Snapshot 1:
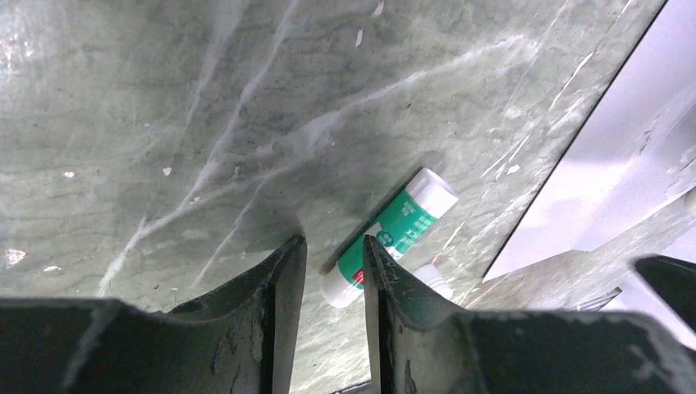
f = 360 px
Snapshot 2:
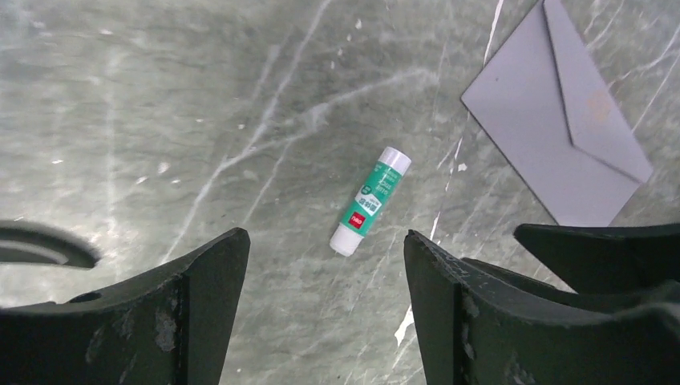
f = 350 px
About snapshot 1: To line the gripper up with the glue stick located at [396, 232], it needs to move 0.03 meters to the right.
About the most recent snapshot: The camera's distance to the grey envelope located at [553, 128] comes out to 0.29 meters.
